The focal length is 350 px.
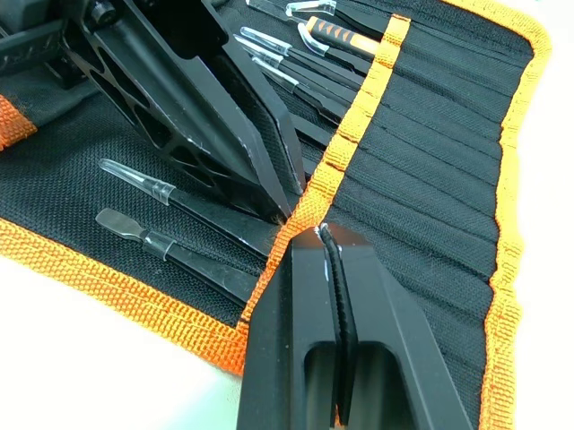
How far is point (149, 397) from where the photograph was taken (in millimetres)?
88

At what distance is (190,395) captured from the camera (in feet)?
0.30

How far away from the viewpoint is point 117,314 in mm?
94

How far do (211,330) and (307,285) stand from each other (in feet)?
0.13

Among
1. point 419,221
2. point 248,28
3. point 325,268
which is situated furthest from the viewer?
point 248,28

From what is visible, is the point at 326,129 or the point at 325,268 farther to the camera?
the point at 326,129

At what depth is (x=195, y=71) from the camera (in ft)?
0.30

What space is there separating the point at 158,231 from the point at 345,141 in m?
0.07

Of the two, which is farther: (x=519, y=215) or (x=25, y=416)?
(x=519, y=215)

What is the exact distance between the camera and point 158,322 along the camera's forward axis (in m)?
0.09

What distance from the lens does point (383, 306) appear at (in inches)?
2.48

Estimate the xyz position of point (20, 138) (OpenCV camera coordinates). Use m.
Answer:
(-0.085, -0.023, 0.110)

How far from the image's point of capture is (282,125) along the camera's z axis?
0.11 m

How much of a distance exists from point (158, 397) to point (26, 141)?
0.09m

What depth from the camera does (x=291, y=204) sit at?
11.3 cm

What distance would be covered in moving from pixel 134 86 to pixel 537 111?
0.17m

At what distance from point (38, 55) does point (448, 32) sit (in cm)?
18.4

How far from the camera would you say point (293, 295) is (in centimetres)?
6.4

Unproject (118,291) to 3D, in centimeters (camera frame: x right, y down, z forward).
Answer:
(-4.6, 2.2, 9.5)

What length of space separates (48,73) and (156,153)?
1.95 inches

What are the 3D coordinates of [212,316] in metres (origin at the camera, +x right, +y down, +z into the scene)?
(-0.020, 0.028, 0.095)

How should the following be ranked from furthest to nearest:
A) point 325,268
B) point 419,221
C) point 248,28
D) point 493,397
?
point 248,28
point 419,221
point 493,397
point 325,268

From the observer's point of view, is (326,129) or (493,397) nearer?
(493,397)
